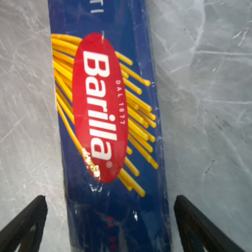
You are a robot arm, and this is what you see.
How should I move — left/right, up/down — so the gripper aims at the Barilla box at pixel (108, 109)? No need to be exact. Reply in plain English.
Needs 0.00 m to the left and 0.06 m up to point at the Barilla box at pixel (108, 109).
